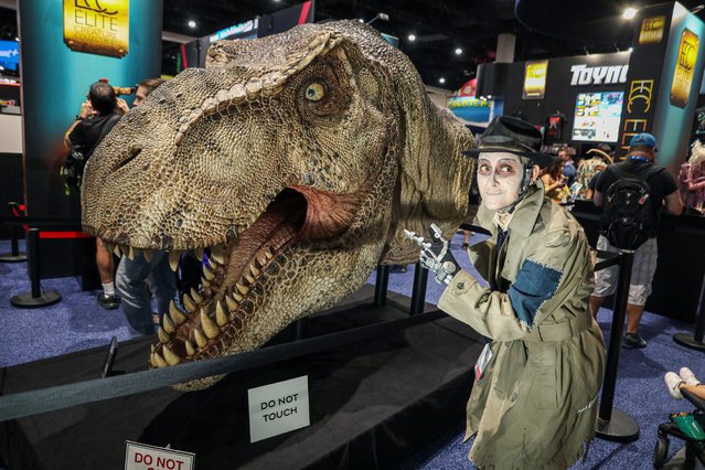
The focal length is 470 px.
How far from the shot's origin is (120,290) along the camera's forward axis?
3238mm

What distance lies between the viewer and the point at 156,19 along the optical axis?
18.1 ft

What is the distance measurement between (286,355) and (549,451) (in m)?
1.00

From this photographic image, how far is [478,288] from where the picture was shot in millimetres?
1415

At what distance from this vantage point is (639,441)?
2822mm

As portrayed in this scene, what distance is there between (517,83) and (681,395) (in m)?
14.8

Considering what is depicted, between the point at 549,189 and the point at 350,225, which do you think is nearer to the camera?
the point at 350,225

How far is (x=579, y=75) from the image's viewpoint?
13.5 m

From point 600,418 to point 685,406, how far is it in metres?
0.88

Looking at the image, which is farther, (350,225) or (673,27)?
(673,27)

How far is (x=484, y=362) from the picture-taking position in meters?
1.78

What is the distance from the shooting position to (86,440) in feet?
6.15

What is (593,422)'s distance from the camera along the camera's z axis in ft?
5.71

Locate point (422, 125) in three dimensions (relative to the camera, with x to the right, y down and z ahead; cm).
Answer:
(30, -48, 203)

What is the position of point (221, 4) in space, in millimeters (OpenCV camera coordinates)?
(-4567, -8001, 16297)

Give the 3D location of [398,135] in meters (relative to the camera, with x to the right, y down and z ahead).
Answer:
(0.18, -0.39, 1.85)

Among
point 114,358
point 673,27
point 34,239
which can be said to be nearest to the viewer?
point 114,358

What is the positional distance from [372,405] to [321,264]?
97cm

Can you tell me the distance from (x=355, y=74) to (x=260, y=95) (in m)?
0.41

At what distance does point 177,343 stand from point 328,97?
96 centimetres

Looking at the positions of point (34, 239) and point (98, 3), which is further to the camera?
point (98, 3)

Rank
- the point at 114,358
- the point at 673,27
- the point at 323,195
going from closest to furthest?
the point at 323,195
the point at 114,358
the point at 673,27

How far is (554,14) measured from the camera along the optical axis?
8.44m
